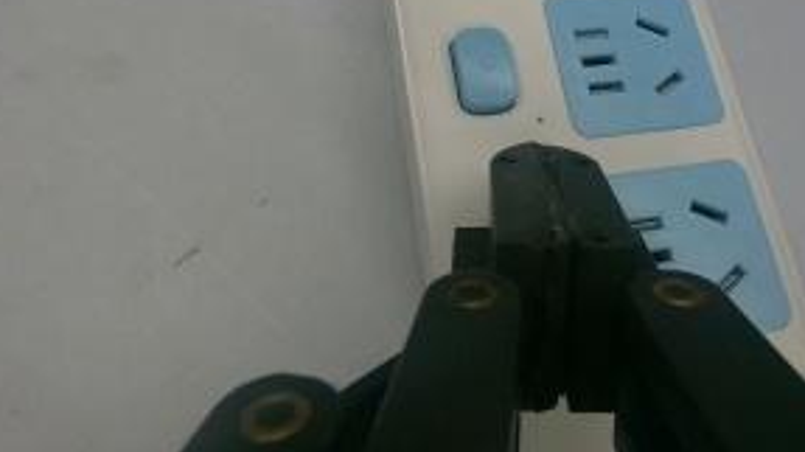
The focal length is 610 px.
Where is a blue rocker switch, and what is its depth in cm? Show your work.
Location: (481, 71)
Endpoints: (456, 76), (514, 65)
Size in the image = √((514 - 456)² + (76 - 65)²) = 59 px
True size ≈ 1.2 cm
Depth = focal length × true size / size in the image = 610 × 1.2 / 59 = 12.4 cm
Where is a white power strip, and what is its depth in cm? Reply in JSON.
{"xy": [551, 23], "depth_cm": 13.0}
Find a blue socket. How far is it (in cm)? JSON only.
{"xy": [635, 60], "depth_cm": 13.0}
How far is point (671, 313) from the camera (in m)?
0.067
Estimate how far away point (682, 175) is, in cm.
12.2
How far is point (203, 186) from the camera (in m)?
0.137
